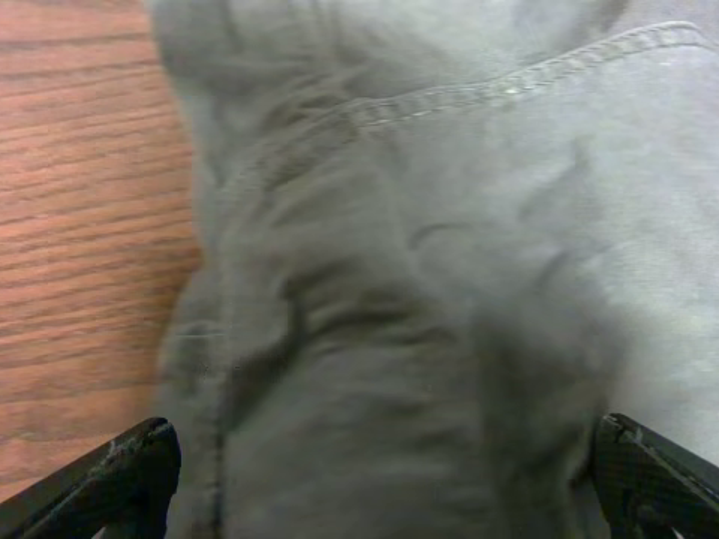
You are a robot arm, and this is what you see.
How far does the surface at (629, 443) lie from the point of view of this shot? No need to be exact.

8 cm

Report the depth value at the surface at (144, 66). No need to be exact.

19 cm

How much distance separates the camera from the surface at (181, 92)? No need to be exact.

18 cm

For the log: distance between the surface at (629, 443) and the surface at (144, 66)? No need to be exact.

20 cm

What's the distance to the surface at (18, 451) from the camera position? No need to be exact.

15 cm

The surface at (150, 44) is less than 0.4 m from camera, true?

yes

